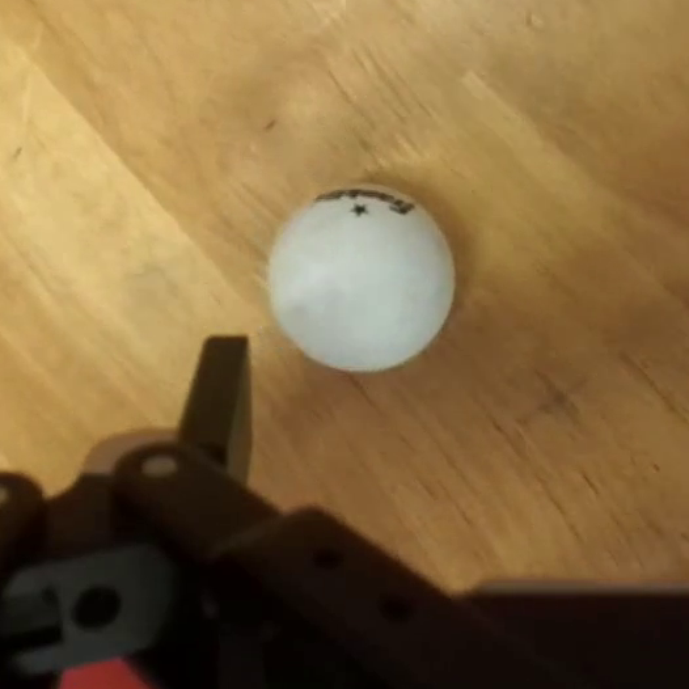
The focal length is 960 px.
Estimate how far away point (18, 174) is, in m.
0.234
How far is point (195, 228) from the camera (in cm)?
23.0
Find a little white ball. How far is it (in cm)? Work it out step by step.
Location: (359, 284)
Opposite edges: (267, 288), (455, 271)
Span in pixels = sqrt((455 - 267)^2 + (288 - 271)^2) = 189 px
Actual span ≈ 3.9 cm
Depth = focal length * actual span / span in pixels = 960 * 3.9 / 189 = 19.8 cm
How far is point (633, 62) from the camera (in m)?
0.210
